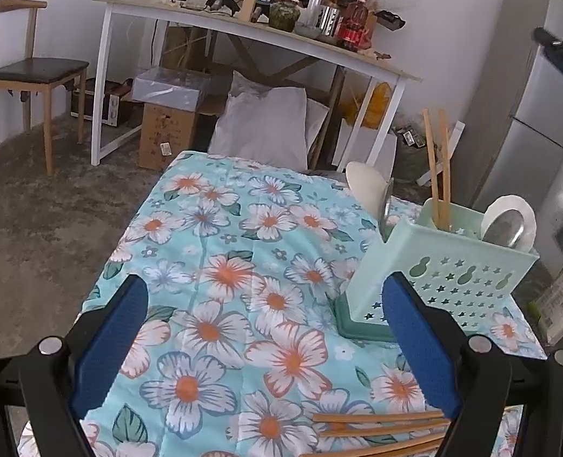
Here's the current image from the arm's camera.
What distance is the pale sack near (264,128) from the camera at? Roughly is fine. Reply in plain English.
The depth of the pale sack near (264,128) is 1.54 m.
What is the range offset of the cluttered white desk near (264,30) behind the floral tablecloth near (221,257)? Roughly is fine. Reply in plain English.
The distance from the camera to the cluttered white desk near (264,30) minus the distance to the floral tablecloth near (221,257) comes out to 0.59 m.
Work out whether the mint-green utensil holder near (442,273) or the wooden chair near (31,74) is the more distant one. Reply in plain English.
For the mint-green utensil holder near (442,273) versus the wooden chair near (31,74), the deeper object is the wooden chair.
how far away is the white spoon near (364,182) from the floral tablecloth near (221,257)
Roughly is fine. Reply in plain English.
The 3D distance between the floral tablecloth near (221,257) and the white spoon near (364,182) comes to 0.16 m.
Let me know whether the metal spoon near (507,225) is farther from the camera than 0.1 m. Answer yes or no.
yes
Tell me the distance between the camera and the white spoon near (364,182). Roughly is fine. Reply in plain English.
The z-distance from the camera to the white spoon near (364,182) is 0.28 m.
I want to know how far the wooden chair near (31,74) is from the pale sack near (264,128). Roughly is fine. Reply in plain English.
The 3D distance between the wooden chair near (31,74) and the pale sack near (264,128) comes to 1.09 m.
